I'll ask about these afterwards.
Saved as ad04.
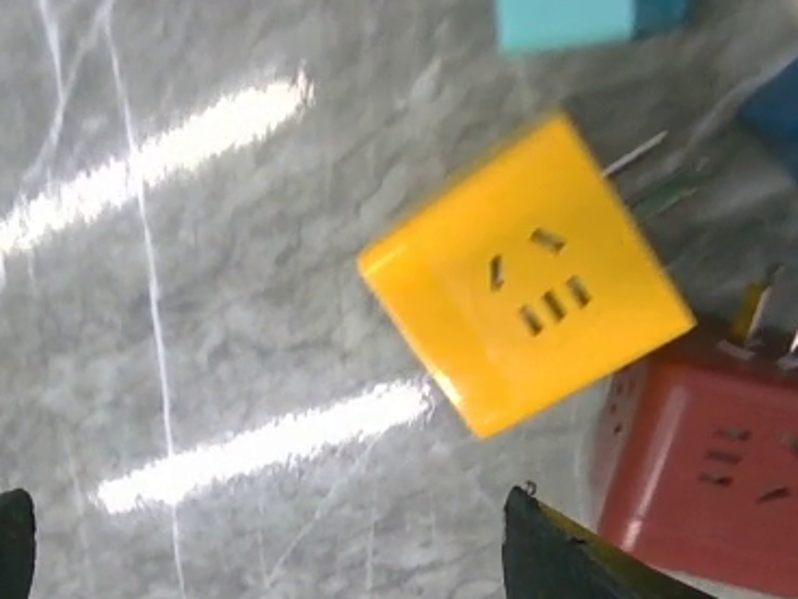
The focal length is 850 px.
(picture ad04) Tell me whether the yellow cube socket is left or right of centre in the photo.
right
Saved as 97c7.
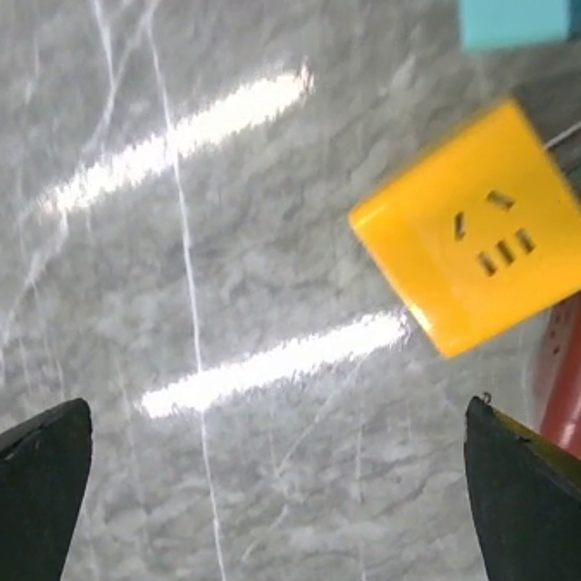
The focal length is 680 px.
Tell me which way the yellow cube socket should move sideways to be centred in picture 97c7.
left
